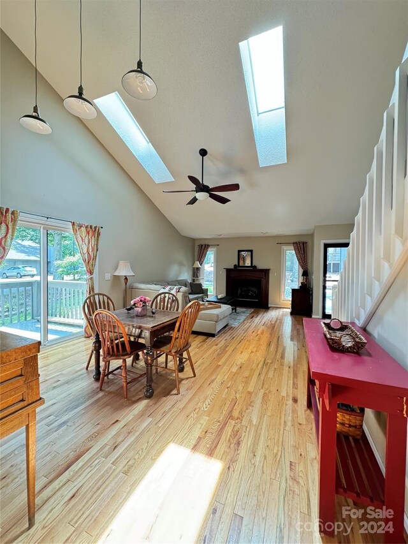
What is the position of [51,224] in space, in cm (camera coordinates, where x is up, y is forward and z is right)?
(79, 347, -252)

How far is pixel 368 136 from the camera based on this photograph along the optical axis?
3.32m

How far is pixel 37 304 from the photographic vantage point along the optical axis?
341 centimetres

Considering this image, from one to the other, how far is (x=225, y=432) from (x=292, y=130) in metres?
4.23

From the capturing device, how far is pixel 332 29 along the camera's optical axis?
2.28 m

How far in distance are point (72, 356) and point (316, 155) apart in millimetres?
5278

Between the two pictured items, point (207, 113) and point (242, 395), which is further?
point (207, 113)

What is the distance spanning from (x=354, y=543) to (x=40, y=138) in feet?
17.1

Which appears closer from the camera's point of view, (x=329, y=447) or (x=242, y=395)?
(x=329, y=447)

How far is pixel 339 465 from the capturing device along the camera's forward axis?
1423 millimetres

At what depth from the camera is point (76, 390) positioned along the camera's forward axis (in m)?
2.30

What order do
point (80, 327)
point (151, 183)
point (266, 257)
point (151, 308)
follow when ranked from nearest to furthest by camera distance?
point (151, 308) < point (80, 327) < point (151, 183) < point (266, 257)

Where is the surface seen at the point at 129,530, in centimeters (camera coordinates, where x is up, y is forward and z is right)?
(-133, 109, -39)

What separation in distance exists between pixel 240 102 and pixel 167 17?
129 centimetres

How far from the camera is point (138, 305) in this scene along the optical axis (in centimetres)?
252

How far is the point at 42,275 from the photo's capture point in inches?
134

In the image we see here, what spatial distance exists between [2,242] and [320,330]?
3.86m

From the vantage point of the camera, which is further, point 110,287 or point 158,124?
point 110,287

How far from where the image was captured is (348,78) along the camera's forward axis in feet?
8.83

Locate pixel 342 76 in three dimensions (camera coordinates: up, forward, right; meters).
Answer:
(2.49, 2.68, 1.76)

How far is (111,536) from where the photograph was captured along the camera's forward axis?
1.06m

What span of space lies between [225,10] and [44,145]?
3.04 metres

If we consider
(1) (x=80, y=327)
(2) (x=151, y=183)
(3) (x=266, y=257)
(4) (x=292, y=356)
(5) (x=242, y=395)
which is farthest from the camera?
(3) (x=266, y=257)
